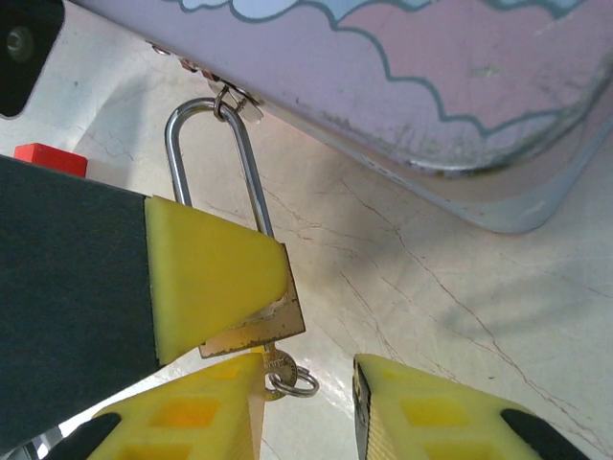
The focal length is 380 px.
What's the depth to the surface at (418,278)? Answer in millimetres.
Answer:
118 millimeters
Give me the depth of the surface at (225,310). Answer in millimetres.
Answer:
84 millimeters
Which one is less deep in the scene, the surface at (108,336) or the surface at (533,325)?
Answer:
The surface at (108,336)
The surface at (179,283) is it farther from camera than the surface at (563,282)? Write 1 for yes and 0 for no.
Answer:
0
